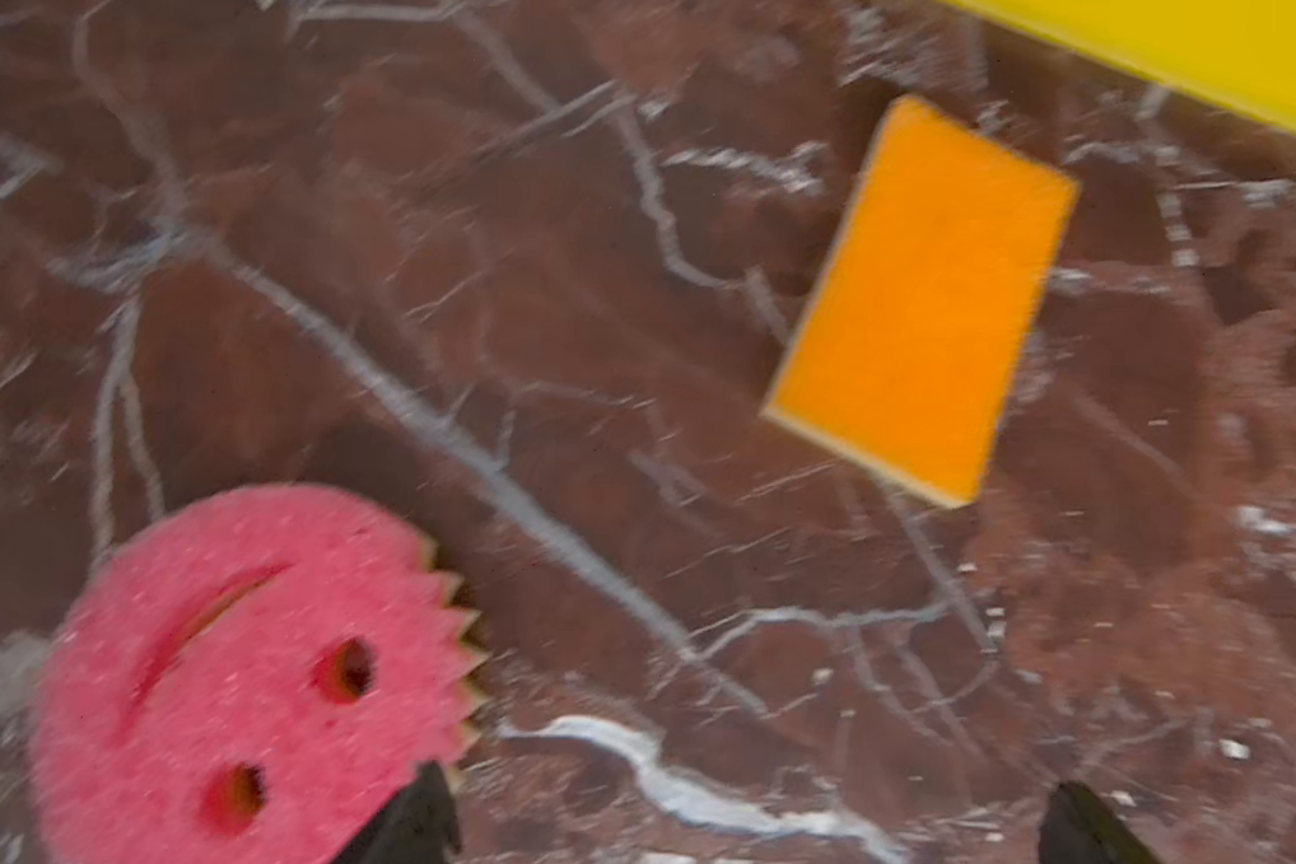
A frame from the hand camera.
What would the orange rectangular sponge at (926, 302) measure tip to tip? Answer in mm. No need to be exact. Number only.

115

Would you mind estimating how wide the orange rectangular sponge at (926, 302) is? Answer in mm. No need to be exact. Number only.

69

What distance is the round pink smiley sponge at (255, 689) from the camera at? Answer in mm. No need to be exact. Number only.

208

